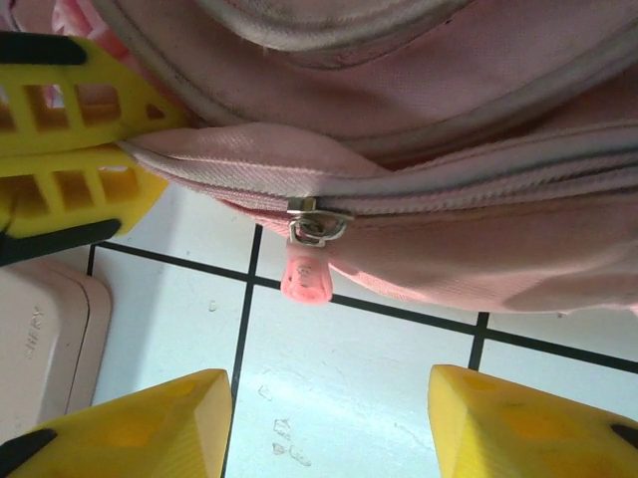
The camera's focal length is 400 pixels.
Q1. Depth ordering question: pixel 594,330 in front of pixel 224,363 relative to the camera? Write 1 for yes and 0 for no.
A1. 1

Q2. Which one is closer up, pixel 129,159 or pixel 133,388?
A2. pixel 129,159

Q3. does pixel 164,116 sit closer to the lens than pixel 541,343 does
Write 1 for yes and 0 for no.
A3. 1

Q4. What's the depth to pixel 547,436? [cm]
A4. 6.1

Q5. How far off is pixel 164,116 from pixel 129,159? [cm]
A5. 1.7

